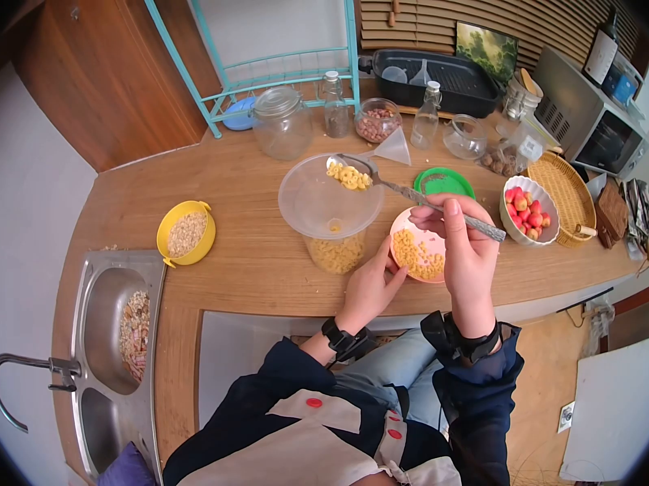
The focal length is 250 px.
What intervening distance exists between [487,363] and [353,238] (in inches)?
10.94

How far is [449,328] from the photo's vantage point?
255 millimetres

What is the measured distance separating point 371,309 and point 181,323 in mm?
350

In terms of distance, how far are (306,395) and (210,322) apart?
364 mm

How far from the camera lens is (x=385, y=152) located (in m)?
0.50

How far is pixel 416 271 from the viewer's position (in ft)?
1.29

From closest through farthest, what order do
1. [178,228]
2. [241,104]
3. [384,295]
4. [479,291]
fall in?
[479,291] < [384,295] < [178,228] < [241,104]

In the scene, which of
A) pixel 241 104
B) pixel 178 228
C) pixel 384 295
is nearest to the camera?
pixel 384 295

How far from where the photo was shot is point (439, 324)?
0.25m

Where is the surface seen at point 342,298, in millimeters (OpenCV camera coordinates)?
(30, 91, 403)

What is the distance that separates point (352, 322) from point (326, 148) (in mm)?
394

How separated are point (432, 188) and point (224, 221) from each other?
0.43 m

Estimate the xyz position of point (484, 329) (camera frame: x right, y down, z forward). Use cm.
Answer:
(16.8, 9.2, 21.1)

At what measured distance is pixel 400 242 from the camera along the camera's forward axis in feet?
1.38

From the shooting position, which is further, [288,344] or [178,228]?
[178,228]

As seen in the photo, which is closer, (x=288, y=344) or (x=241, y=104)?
(x=288, y=344)

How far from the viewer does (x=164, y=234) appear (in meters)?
0.43

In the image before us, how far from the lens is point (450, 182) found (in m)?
0.47

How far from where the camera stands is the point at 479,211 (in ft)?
0.60

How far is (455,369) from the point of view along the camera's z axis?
238 millimetres

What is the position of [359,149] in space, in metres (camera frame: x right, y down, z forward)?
(0.080, -0.211, 0.534)

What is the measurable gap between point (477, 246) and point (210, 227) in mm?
426

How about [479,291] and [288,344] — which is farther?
[288,344]
